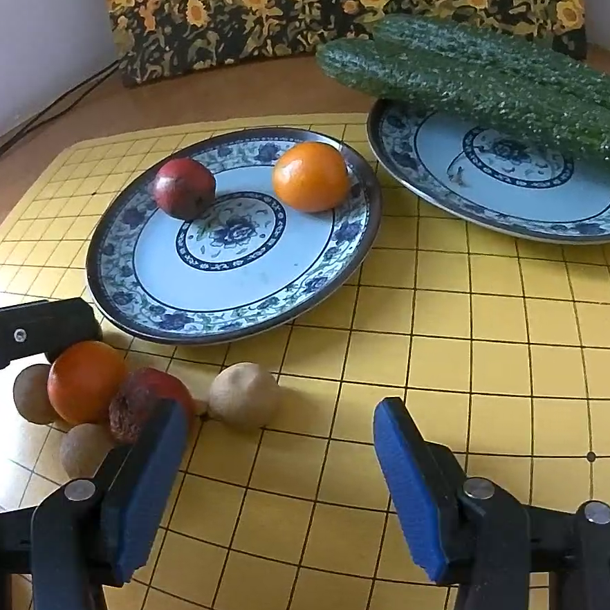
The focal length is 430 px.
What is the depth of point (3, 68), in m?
0.406
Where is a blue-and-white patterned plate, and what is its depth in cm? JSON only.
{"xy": [229, 274], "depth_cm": 19.3}
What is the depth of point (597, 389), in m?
0.126
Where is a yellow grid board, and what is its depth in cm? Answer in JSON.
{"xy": [279, 595], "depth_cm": 11.0}
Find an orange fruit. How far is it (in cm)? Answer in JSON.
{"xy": [310, 174], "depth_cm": 18.8}
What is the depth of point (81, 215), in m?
0.261
